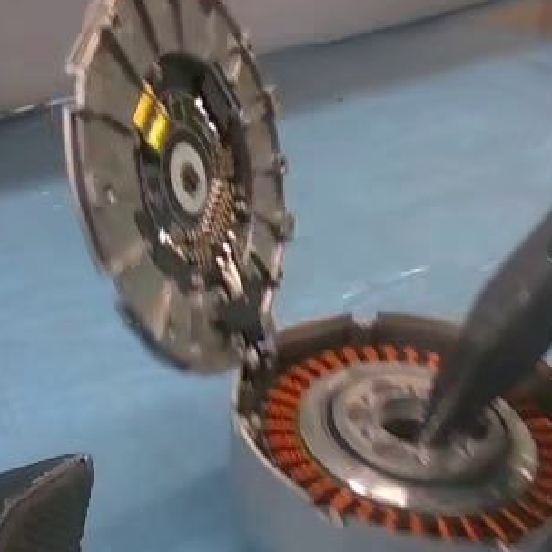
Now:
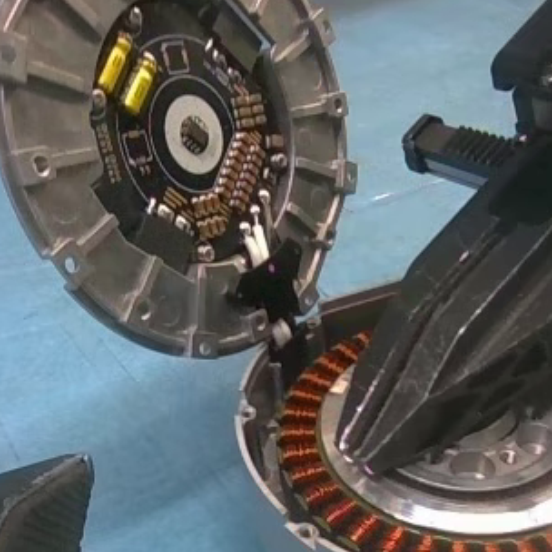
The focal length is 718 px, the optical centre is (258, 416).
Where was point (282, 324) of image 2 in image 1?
moved
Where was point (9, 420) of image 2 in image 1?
hidden
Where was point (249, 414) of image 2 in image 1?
moved
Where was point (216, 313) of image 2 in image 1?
moved
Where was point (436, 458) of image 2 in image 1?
moved
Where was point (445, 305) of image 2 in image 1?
moved
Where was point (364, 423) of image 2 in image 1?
moved
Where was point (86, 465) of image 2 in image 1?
on the gripper
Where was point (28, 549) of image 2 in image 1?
on the gripper
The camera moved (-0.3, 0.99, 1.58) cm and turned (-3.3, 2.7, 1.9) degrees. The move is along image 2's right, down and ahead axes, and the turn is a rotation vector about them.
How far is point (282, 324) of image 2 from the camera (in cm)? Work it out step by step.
Match in image 1: it moved, so can't triangulate
Estimated depth ~ 14.9 cm
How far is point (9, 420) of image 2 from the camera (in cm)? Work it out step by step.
Match in image 1: hidden, so can't triangulate
Estimated depth ~ 21.4 cm
